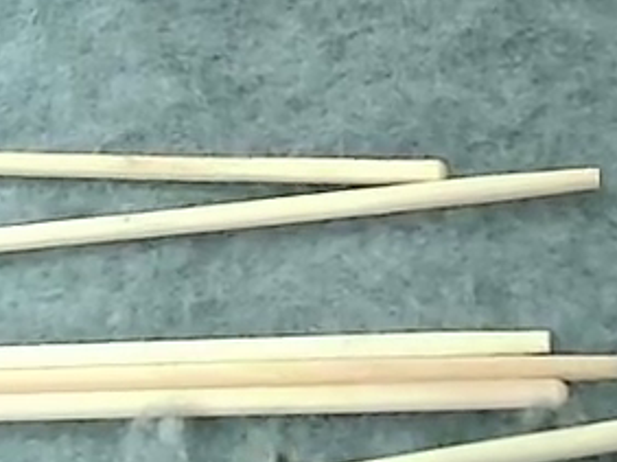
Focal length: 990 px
Give the range difference of the point at (97, 285) relative to the point at (554, 428).
(a) 21 millimetres
(b) 41 millimetres
Answer:
(b)
If you measured from the camera, how much farther would the point at (3, 31) be than the point at (567, 408)?
(a) 23 millimetres
(b) 36 millimetres
(c) 57 millimetres
(d) 90 millimetres
Answer:
(d)
What distance is the point at (537, 114) from the camera at?
(a) 370 millimetres
(b) 70 millimetres
(c) 213 millimetres
(d) 122 millimetres
Answer:
(c)
